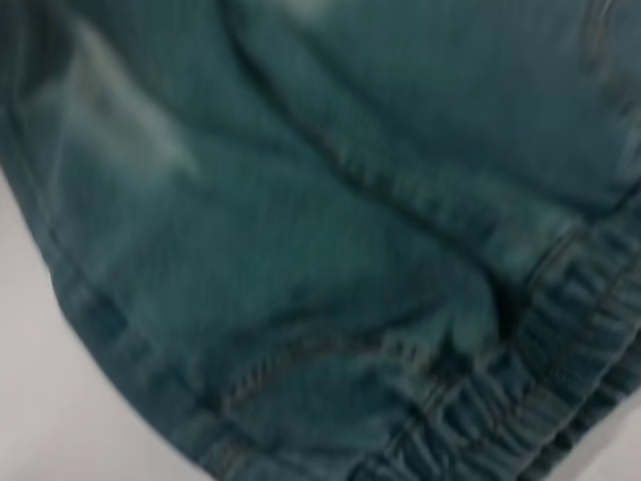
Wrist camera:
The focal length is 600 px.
**Next: the spot at pixel column 118, row 313 or the spot at pixel column 470, row 275, which is closer to the camera? Answer in a sentence.**
When the spot at pixel column 118, row 313 and the spot at pixel column 470, row 275 are compared by distance to the camera, the closer is the spot at pixel column 470, row 275.

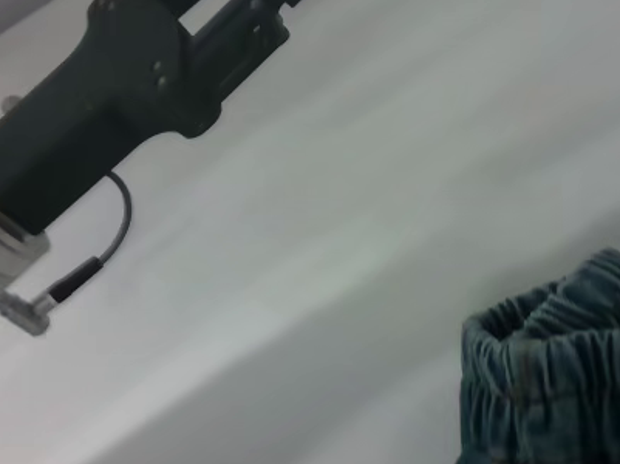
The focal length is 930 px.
**Next: the spot at pixel column 388, row 34 or the spot at pixel column 376, row 322, which is closer to the camera? Answer in a sentence.**
When the spot at pixel column 388, row 34 and the spot at pixel column 376, row 322 are compared by distance to the camera, the closer is the spot at pixel column 376, row 322.

